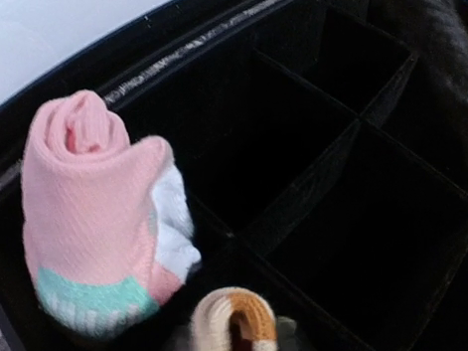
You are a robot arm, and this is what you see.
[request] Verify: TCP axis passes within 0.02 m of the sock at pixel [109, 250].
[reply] No.
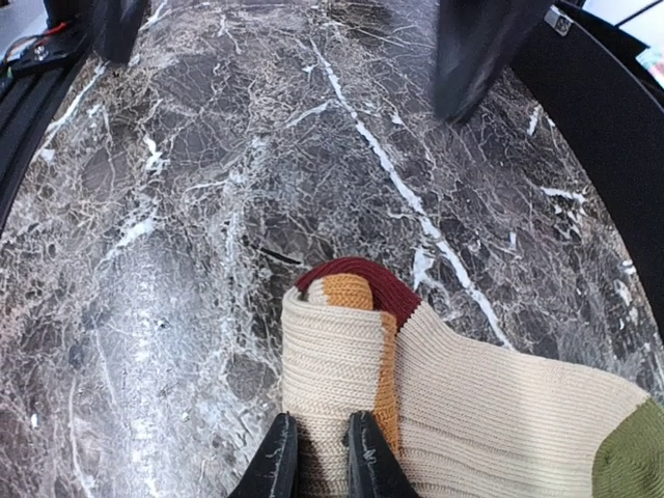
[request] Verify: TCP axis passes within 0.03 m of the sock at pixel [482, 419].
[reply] No.
